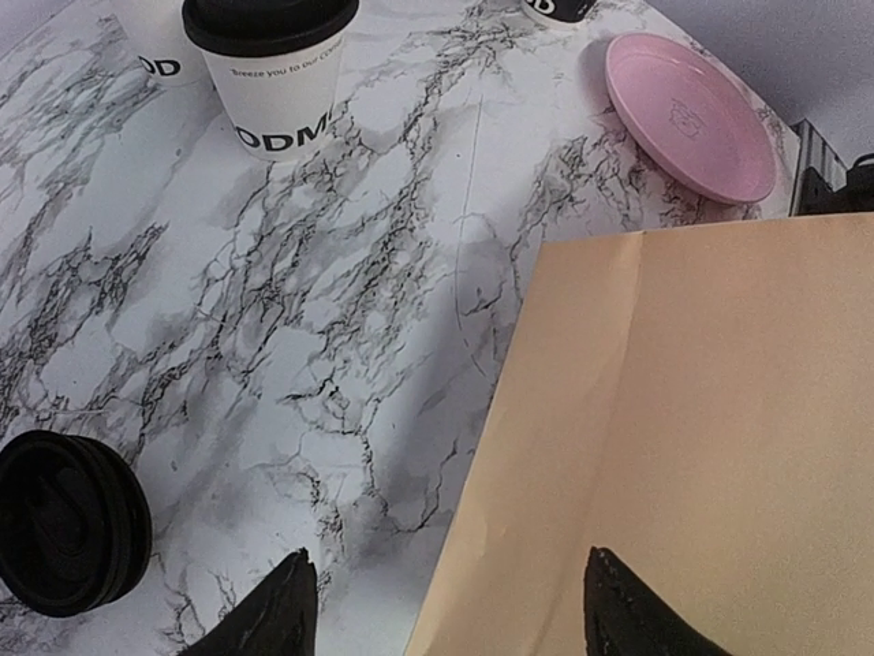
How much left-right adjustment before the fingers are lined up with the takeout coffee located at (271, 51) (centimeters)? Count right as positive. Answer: -7.9
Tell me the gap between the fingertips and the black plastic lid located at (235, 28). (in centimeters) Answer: 22.0
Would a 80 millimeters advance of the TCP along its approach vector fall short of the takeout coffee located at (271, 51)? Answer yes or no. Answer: yes
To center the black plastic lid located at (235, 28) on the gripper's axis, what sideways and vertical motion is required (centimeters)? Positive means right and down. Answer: [-9.3, -14.5]
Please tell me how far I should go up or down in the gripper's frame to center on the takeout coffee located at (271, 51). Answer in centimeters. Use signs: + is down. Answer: -13.2
